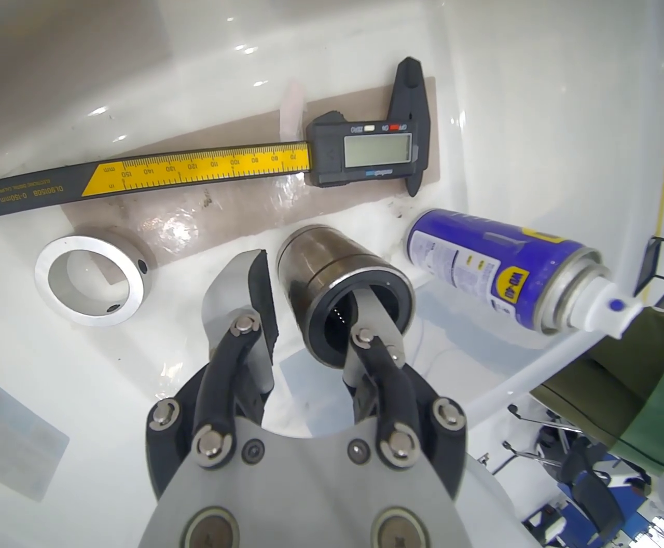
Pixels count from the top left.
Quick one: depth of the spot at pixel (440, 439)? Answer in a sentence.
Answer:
In this image, the depth of the spot at pixel (440, 439) is roughly 0.066 m.
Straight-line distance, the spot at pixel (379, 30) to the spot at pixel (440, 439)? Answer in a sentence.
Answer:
From the spot at pixel (379, 30) to the spot at pixel (440, 439) it is 0.187 m.
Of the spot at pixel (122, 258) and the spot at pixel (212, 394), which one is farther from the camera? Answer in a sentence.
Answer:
From the camera's viewpoint, the farther of the spot at pixel (212, 394) and the spot at pixel (122, 258) is the spot at pixel (122, 258).
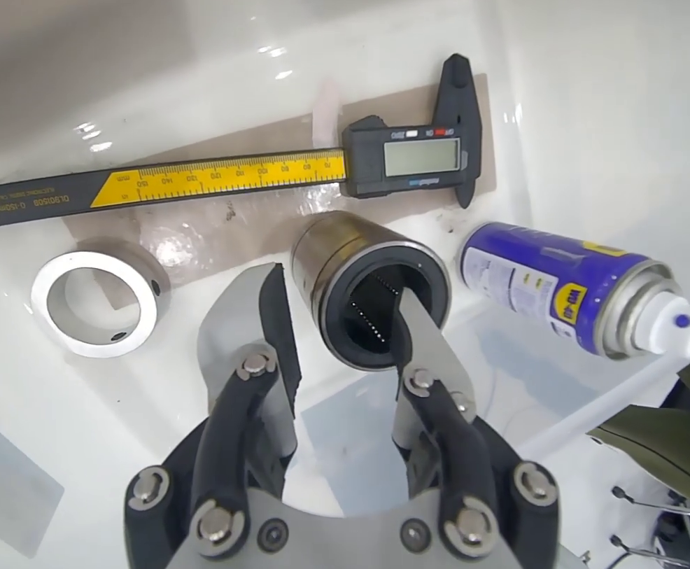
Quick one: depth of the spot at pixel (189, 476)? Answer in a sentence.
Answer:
In this image, the depth of the spot at pixel (189, 476) is roughly 0.074 m.
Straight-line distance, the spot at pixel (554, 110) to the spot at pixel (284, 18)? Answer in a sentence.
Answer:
From the spot at pixel (554, 110) to the spot at pixel (284, 18) it is 0.160 m.
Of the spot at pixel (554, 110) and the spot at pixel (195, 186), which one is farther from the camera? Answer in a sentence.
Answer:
From the camera's viewpoint, the farther of the spot at pixel (195, 186) and the spot at pixel (554, 110) is the spot at pixel (554, 110).
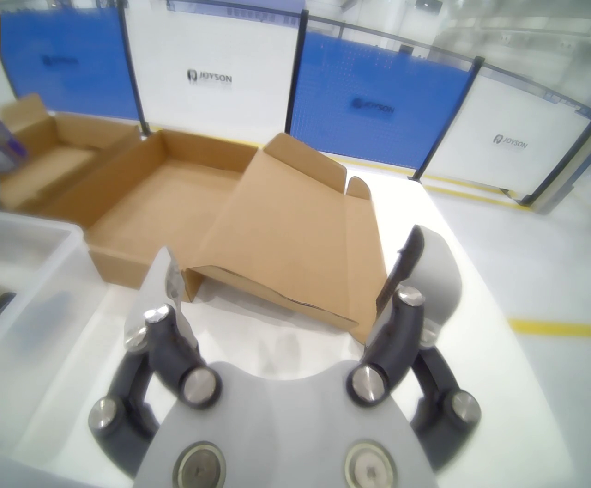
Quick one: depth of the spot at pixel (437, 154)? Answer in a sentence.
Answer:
In this image, the depth of the spot at pixel (437, 154) is roughly 2.407 m.
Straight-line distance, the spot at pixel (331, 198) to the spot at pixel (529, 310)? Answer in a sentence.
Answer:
From the spot at pixel (331, 198) to the spot at pixel (529, 310) it is 2.057 m.
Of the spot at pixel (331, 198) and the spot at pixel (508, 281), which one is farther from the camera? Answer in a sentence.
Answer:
From the camera's viewpoint, the farther of the spot at pixel (508, 281) and the spot at pixel (331, 198) is the spot at pixel (508, 281).
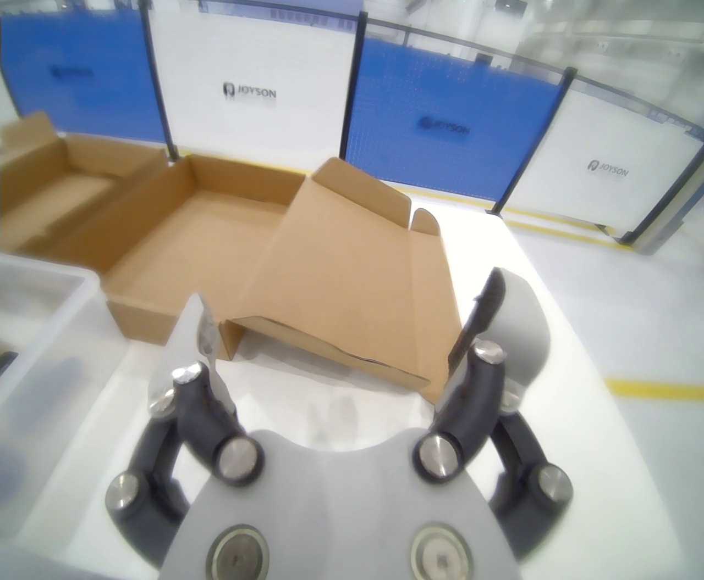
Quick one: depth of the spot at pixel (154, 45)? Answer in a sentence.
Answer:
In this image, the depth of the spot at pixel (154, 45) is roughly 1.795 m.
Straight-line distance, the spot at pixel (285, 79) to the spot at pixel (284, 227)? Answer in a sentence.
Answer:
From the spot at pixel (285, 79) to the spot at pixel (284, 227) it is 2.142 m.
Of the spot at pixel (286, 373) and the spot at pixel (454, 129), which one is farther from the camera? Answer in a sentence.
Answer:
From the camera's viewpoint, the farther of the spot at pixel (454, 129) and the spot at pixel (286, 373) is the spot at pixel (454, 129).
